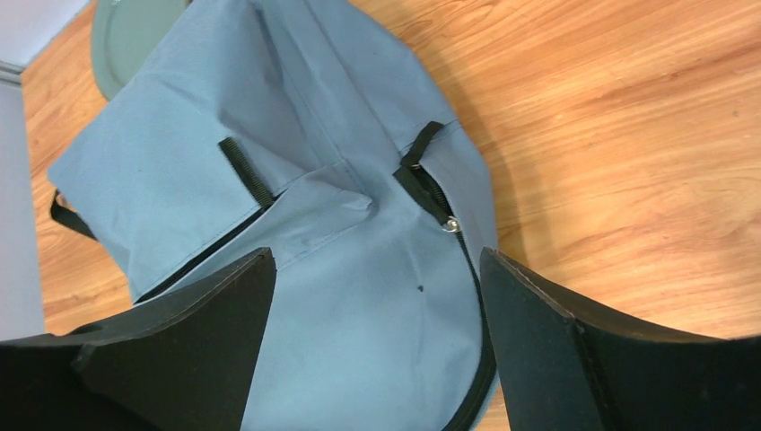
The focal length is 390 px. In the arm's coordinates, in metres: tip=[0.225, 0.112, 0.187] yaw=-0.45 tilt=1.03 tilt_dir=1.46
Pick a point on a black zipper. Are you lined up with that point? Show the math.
Black zipper: at (468, 413)
Where the gripper would land if it went straight down: (461, 250)
Gap right in the image ≈ 0.008 m
Gap up in the image ≈ -0.101 m
Image right, in the arm's axes = (cos(yaw), sin(yaw)) = (cos(-0.45), sin(-0.45)) = (0.900, -0.435)
Image up, in the arm's axes = (-sin(yaw), cos(yaw)) = (0.435, 0.900)
Move = gap right · image right + gap up · image up = 0.008 · (0.900, -0.435) + (-0.101) · (0.435, 0.900) = (-0.037, -0.094) m
Goal = tip + move = (0.225, 0.112) + (-0.037, -0.094) = (0.188, 0.018) m
Distance to move = √((-0.037)² + (-0.094)²) = 0.101 m
Lined up (within 0.02 m)? 0.101 ≥ 0.02, so no
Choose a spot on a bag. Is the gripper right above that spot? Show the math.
Bag: at (278, 141)
Where the gripper would land if it went straight down: (461, 250)
Gap right in the image ≈ -0.093 m
Gap up in the image ≈ 0.070 m
Image right, in the arm's axes = (cos(yaw), sin(yaw)) = (cos(-0.45), sin(-0.45)) = (0.900, -0.435)
Image up, in the arm's axes = (-sin(yaw), cos(yaw)) = (0.435, 0.900)
Move = gap right · image right + gap up · image up = -0.093 · (0.900, -0.435) + 0.070 · (0.435, 0.900) = (-0.053, 0.103) m
Goal = tip + move = (0.225, 0.112) + (-0.053, 0.103) = (0.172, 0.215) m
Distance to move = √((-0.053)² + 0.103²) = 0.116 m
Lined up (within 0.02 m)? 0.116 ≥ 0.02, so no
